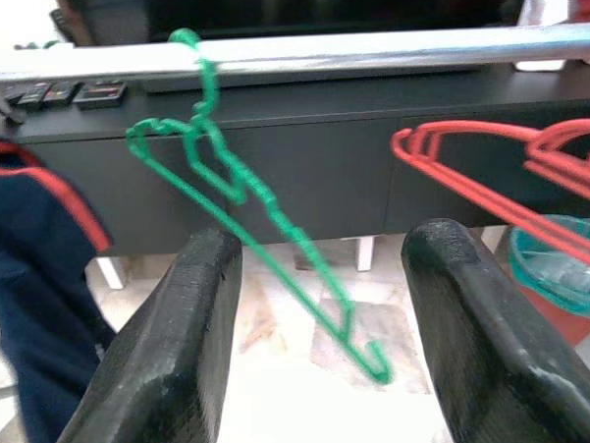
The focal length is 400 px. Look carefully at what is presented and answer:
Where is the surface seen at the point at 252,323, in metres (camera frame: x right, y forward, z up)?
(-0.107, 1.031, -0.263)

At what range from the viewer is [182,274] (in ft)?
0.235

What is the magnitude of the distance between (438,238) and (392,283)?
3.597 feet

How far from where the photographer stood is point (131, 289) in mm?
1108

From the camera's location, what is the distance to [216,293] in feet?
0.228

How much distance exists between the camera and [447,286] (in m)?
0.075

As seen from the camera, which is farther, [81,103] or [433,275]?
[81,103]

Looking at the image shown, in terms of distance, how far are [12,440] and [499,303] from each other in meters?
1.065

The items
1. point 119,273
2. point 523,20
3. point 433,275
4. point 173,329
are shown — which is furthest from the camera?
point 119,273

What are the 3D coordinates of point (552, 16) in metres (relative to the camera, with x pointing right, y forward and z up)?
(0.590, 0.909, 0.471)

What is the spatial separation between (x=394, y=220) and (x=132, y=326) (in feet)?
2.996

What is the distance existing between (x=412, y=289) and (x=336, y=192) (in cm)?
78.3

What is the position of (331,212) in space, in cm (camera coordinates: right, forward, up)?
(8.4, 91.3, 2.0)

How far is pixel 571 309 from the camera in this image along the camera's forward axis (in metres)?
0.780

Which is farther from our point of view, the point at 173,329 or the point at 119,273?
the point at 119,273

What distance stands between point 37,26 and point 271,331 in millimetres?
957

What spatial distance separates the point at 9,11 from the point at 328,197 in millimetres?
898

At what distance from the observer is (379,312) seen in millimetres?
1062

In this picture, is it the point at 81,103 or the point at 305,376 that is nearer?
the point at 81,103

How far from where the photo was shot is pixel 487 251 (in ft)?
0.261

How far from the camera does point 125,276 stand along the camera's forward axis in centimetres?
114.3

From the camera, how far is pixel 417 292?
92mm

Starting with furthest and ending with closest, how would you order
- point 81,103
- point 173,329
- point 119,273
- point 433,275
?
point 119,273 > point 81,103 > point 433,275 > point 173,329
